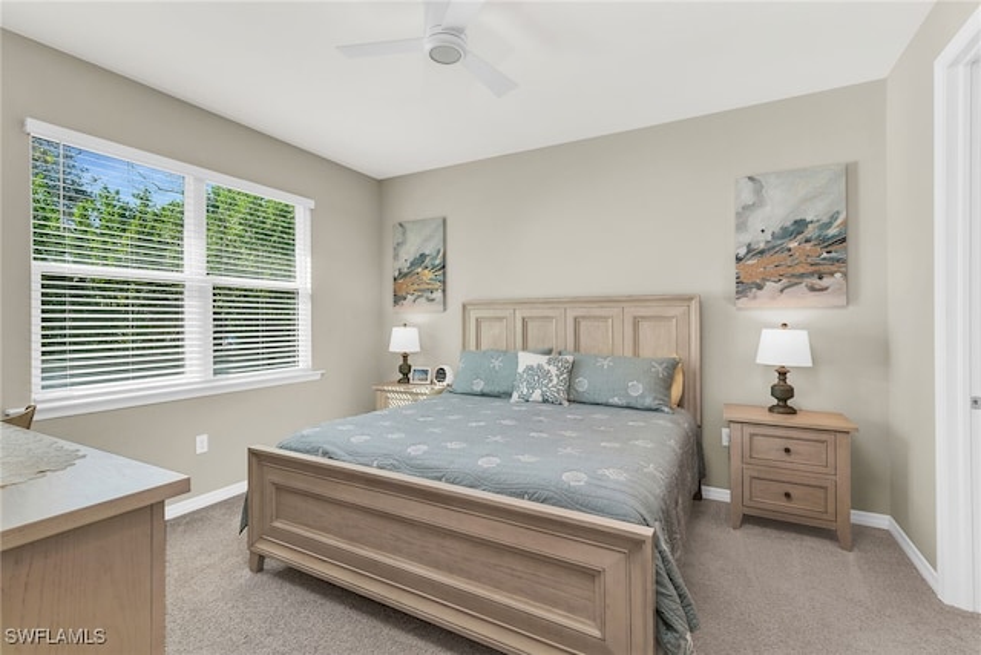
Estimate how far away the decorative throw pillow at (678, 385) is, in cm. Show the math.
Endpoints: (680, 362), (676, 408)
Real size ~ 31.6 cm
Size in pixels = sqrt((680 - 676)**2 + (408 - 362)**2) = 46 px
Focal length ~ 460 px
Distance from the camera = focal length * real size / size in pixels = 460 * 31.6 / 46 = 316.0 cm
